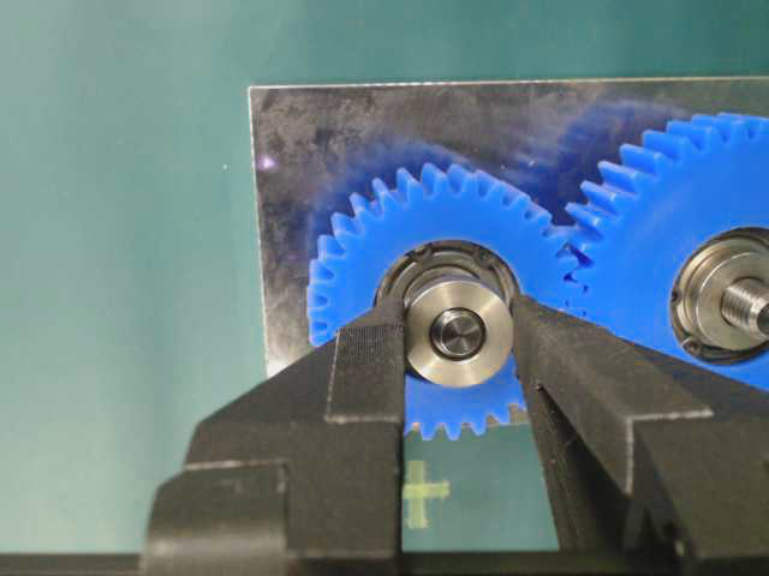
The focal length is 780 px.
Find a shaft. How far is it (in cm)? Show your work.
Pixel: (459, 334)
Edges: (438, 353), (477, 314)
Span in the image = √((477 − 438)² + (353 − 314)²) = 55 px
True span ≈ 1.2 cm
Depth = focal length × true span ÷ span in the image = 780 × 1.2 ÷ 55 = 17.0 cm
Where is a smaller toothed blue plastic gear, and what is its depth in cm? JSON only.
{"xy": [359, 258], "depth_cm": 17.7}
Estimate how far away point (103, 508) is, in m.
0.26
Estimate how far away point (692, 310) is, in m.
0.19
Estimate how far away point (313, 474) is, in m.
0.09
